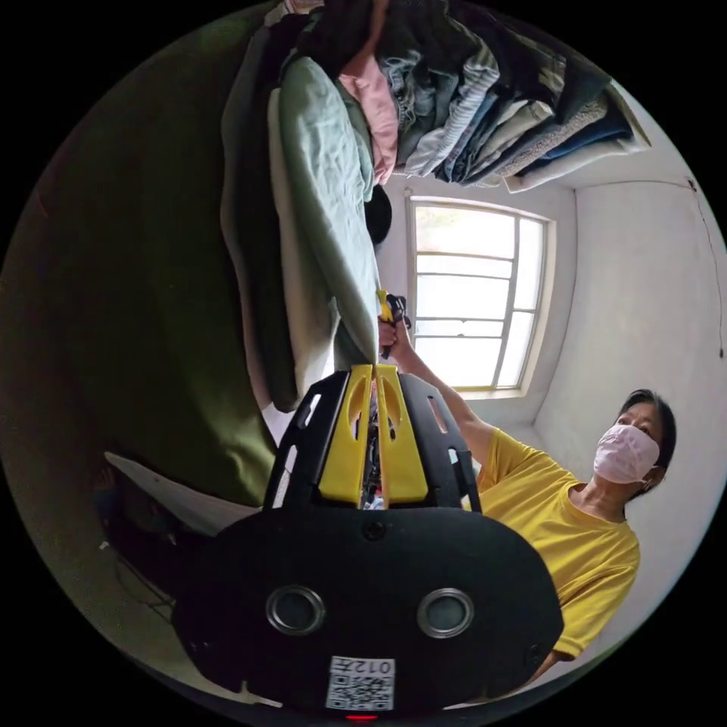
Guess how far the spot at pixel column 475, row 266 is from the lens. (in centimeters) 229.3cm
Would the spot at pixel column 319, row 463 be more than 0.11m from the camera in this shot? no
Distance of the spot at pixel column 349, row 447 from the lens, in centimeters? 7.6cm
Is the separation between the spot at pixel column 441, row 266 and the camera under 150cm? no
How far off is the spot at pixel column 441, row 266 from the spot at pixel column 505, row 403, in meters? 2.336m
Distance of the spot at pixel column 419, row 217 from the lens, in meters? 2.082m
